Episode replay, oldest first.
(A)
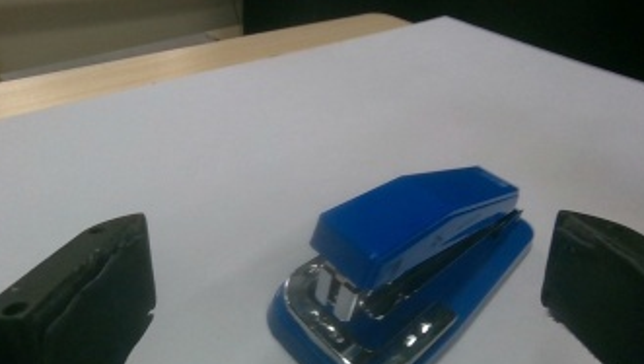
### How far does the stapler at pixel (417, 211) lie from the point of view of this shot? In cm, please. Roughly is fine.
14

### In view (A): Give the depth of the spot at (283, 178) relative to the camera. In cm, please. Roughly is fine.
23

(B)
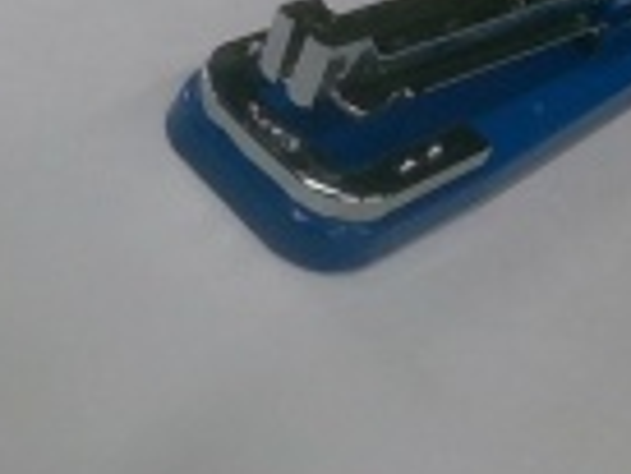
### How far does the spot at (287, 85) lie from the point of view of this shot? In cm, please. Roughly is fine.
20

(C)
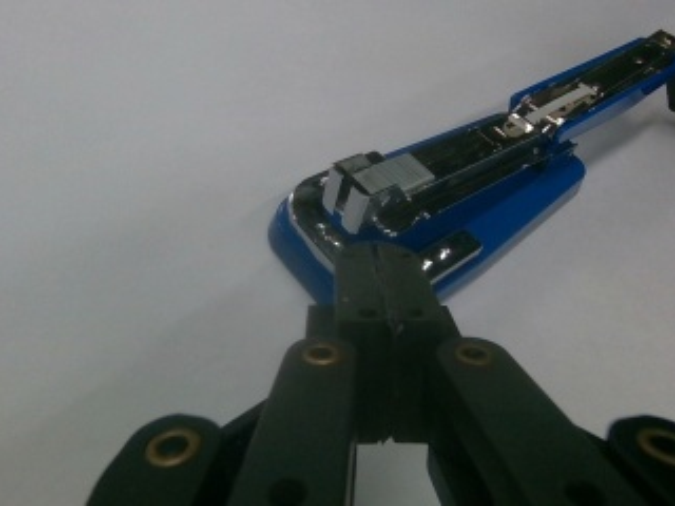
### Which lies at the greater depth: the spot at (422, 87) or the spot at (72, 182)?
spot at (422, 87)

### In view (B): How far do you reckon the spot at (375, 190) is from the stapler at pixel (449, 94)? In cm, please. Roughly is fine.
4

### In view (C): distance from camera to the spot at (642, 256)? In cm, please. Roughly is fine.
18

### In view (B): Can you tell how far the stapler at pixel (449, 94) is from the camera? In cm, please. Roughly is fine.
23

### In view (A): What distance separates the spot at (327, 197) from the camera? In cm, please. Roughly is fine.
22

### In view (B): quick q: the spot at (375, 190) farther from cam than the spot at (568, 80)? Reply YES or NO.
NO

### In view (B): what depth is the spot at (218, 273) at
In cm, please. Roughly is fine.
20

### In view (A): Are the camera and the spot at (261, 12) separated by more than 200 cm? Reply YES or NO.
NO

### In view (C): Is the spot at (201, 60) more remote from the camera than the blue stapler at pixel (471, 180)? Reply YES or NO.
YES

